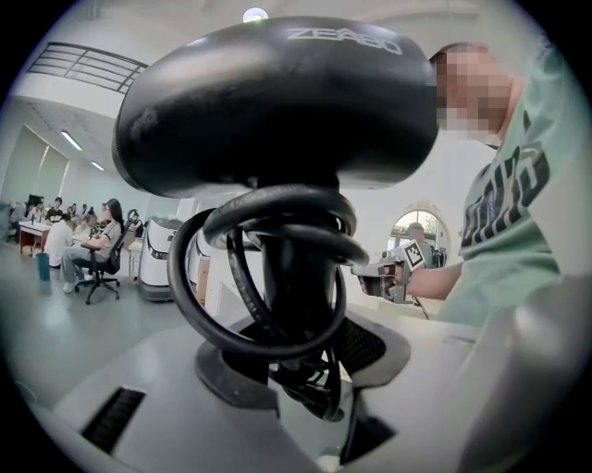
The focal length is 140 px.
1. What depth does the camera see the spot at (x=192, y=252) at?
1802 mm.
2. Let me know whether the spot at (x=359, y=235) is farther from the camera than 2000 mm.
No.
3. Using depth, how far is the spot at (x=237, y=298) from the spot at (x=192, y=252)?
1333 mm.
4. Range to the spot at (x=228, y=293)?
1142 mm.
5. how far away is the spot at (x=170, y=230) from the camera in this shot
1375 mm.
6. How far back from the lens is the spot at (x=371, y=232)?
1048 mm.
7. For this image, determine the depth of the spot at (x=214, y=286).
1348 mm.
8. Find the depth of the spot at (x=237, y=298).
1052 mm.
